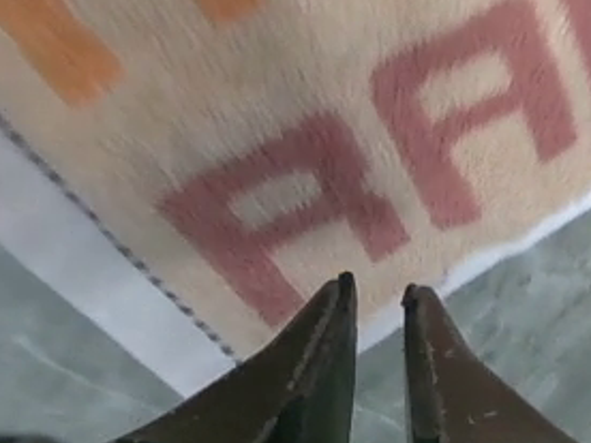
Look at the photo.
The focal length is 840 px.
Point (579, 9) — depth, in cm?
Looking through the camera, point (579, 9) is about 15.6 cm away.

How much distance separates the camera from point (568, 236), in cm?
From where the picture was taken, point (568, 236) is about 19.2 cm away.

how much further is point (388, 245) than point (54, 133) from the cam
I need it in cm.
In this image, point (388, 245) is behind point (54, 133) by roughly 3.6 cm.

